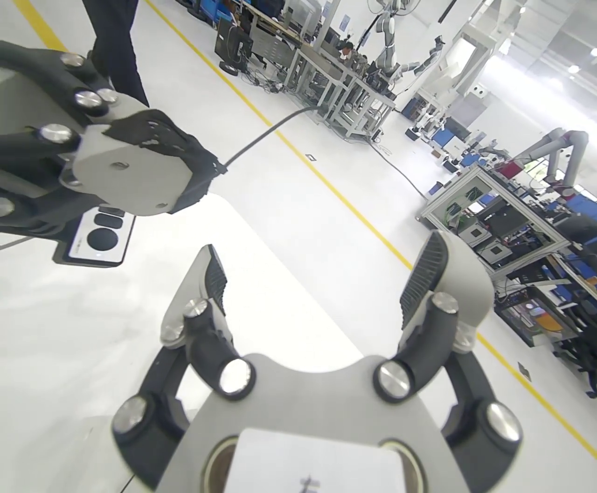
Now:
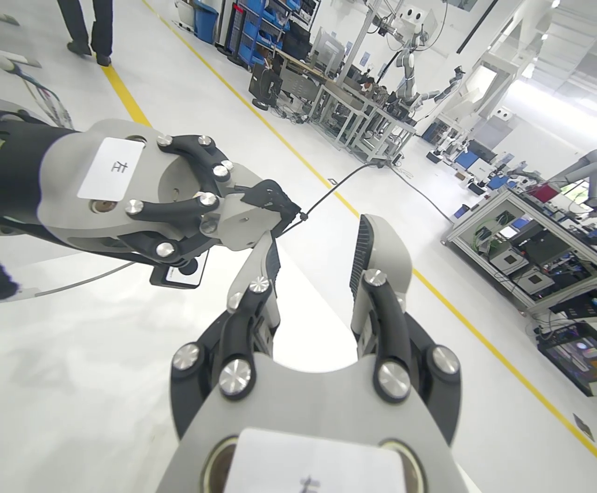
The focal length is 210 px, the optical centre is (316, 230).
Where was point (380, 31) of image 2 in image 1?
out of view
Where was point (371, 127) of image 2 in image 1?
[350, 99]
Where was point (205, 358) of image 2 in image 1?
on the gripper
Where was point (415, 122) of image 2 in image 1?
[394, 96]
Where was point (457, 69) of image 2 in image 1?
[437, 39]
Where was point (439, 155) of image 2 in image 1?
[417, 132]
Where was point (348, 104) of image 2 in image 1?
[326, 72]
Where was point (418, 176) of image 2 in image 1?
[397, 153]
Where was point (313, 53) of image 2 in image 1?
[287, 11]
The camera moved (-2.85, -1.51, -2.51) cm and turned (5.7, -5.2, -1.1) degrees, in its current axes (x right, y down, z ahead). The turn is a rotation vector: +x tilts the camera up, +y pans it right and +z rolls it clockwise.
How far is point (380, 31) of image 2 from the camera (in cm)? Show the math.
Match in image 1: out of view, so can't triangulate
Estimated depth: about 349.4 cm
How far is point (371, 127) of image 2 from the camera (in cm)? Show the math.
Match in image 1: (350, 99)
Lens distortion: small
Corrected for the turn = (350, 99) rotated by (-5.7, 5.2, 1.1) degrees = (370, 125)
Disparity in y = 125 - 127 = -2 px, too small to triangulate
Estimated depth: about 374.5 cm
